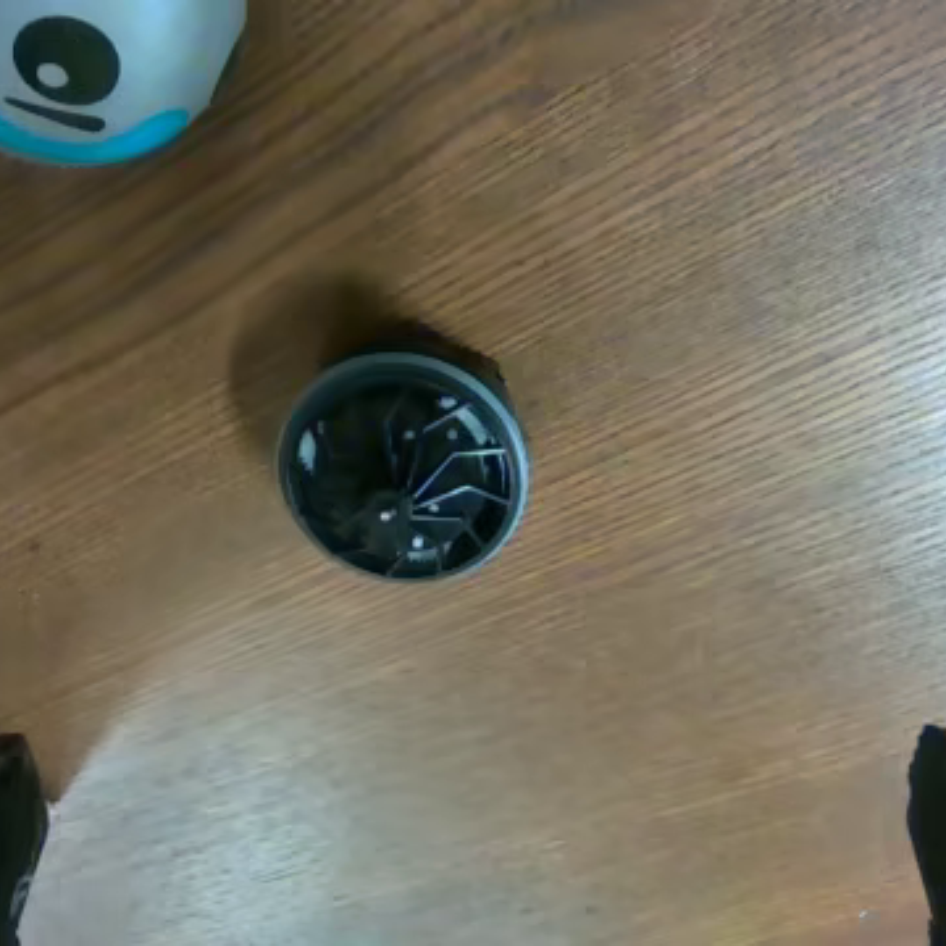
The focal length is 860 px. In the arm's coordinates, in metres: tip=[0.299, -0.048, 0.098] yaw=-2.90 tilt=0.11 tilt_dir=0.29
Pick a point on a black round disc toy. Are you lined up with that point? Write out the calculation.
Black round disc toy: pixel (403, 458)
Where the gripper would land: (501, 465)
Offset right in the image ≈ -0.019 m
Offset up in the image ≈ 0.002 m
Image right, in the arm's axes = (cos(yaw), sin(yaw)) = (cos(-2.90), sin(-2.90)) = (-0.971, -0.239)
Image up, in the arm's axes = (-sin(yaw), cos(yaw)) = (0.239, -0.971)
Move = offset right · image right + offset up · image up = -0.019 · (-0.971, -0.239) + 0.002 · (0.239, -0.971) = (0.019, 0.003) m
Target = tip + move = (0.299, -0.048) + (0.019, 0.003) = (0.318, -0.045) m
Distance to move = √(0.019² + 0.003²) = 0.019 m
Lined up (within 0.02 m)? 0.019 < 0.02, so yes
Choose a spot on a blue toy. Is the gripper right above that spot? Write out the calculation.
Blue toy: pixel (72, 80)
Where the gripper would land: (501, 465)
Offset right in the image ≈ -0.061 m
Offset up in the image ≈ 0.072 m
Image right, in the arm's axes = (cos(yaw), sin(yaw)) = (cos(-2.90), sin(-2.90)) = (-0.971, -0.239)
Image up, in the arm's axes = (-sin(yaw), cos(yaw)) = (0.239, -0.971)
Move = offset right · image right + offset up · image up = -0.061 · (-0.971, -0.239) + 0.072 · (0.239, -0.971) = (0.076, -0.055) m
Target = tip + move = (0.299, -0.048) + (0.076, -0.055) = (0.375, -0.103) m
Distance to move = √(0.076² + (-0.055)²) = 0.094 m
Lined up (within 0.02 m)? 0.094 ≥ 0.02, so no
